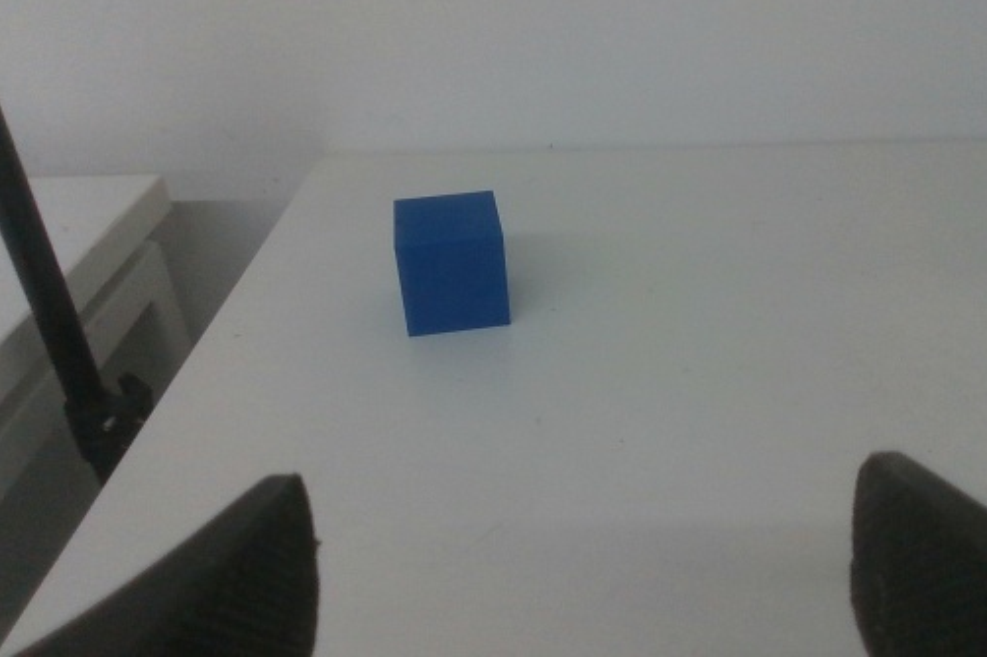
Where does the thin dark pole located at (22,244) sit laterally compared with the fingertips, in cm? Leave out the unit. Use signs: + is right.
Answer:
-27.0
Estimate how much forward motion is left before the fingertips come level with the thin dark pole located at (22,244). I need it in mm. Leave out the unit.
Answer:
324
